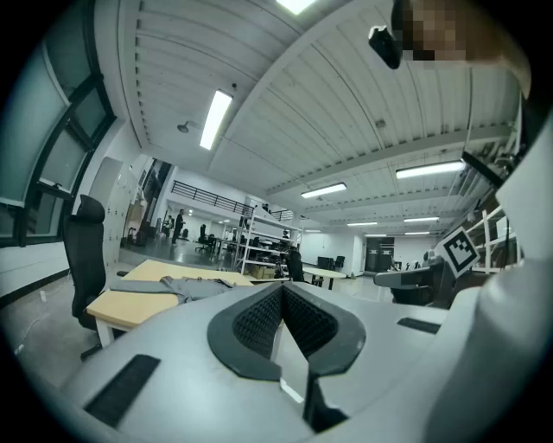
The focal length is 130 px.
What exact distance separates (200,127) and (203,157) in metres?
1.00

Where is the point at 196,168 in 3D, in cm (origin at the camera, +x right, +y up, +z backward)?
(-217.1, 133.9, -294.8)

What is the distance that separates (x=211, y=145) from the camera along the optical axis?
1.82 metres

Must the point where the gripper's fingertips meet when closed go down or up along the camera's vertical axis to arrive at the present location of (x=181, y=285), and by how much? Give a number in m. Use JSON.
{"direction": "down", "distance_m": 0.376}

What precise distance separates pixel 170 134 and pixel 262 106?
211.2 centimetres

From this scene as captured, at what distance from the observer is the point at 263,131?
1.90 metres

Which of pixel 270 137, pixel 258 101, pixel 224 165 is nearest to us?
pixel 258 101

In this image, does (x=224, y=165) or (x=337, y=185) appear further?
(x=224, y=165)

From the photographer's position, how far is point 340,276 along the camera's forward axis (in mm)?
2352

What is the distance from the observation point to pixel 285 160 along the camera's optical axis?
255.8 cm

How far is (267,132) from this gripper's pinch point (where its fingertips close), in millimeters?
2325

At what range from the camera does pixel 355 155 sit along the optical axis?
1.98 meters

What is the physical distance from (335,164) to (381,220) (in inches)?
151.51

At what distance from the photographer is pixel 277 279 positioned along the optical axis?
366.0 centimetres

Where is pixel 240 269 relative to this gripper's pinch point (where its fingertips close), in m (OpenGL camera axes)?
(-1.090, -1.331, -3.291)

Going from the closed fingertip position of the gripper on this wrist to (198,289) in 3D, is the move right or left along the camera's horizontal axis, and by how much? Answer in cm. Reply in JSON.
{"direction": "left", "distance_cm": 54.0}

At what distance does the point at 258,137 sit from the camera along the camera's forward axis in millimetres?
2019

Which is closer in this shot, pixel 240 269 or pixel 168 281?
pixel 168 281

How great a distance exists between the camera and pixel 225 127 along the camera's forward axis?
1840 mm

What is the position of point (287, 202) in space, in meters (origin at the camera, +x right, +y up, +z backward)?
(0.273, 0.636, -4.694)

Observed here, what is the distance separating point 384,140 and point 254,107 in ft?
6.43

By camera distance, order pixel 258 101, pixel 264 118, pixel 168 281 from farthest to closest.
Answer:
pixel 264 118, pixel 258 101, pixel 168 281

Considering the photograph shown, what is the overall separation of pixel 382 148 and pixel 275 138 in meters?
1.78

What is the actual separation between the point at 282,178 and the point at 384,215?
4.26 m

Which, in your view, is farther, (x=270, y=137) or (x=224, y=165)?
(x=224, y=165)

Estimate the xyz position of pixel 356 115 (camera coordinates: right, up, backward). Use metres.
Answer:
(0.988, 1.344, -1.276)

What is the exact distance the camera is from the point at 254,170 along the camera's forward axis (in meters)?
3.15
